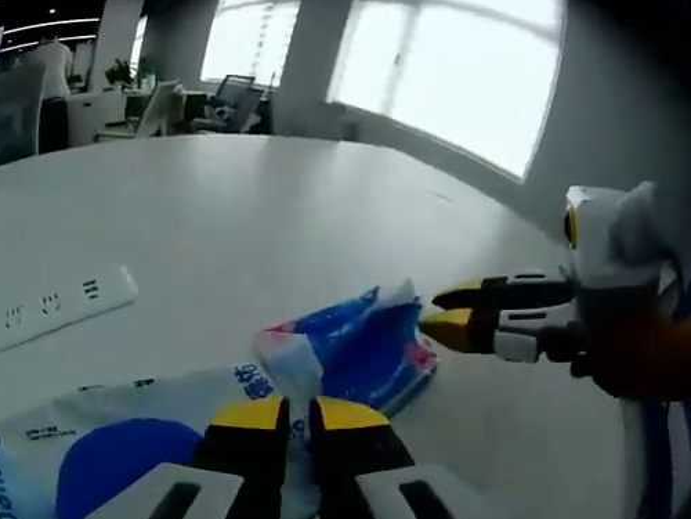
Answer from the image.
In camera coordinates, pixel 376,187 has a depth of 55.7 centimetres.
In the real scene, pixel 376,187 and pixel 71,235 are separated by 50.9 centimetres, point to point.
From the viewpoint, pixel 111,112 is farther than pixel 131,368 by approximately 151.9 centimetres.
